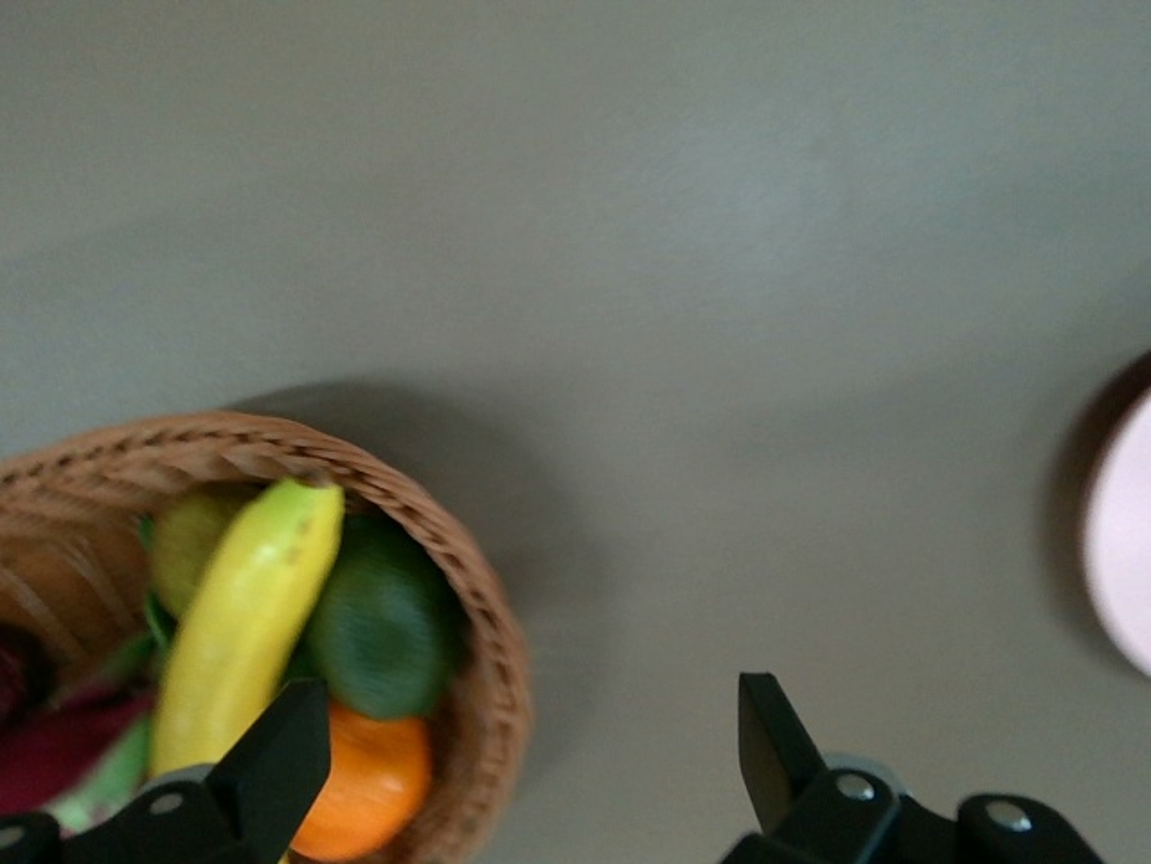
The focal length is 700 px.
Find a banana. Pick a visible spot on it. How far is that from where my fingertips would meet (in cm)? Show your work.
Where the fingertips would meet: at (534, 688), depth ≈ 16.4 cm
Banana: at (270, 566), depth ≈ 25.1 cm
Ahead = object depth − fingertip depth = 25.1 − 16.4 = 8.7 cm
Right of the fingertips ≈ -10.1 cm
Down from the fingertips ≈ -1.2 cm
Distance = √(ahead² + right² + down²) = √(8.7² + (-10.1)² + (-1.2)²) = 13.4 cm
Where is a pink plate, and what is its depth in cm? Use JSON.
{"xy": [1117, 531], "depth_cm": 33.8}
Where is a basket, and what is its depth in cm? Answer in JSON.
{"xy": [74, 495], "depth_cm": 28.5}
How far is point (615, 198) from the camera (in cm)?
31.9
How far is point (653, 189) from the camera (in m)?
0.32
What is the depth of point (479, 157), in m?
0.32
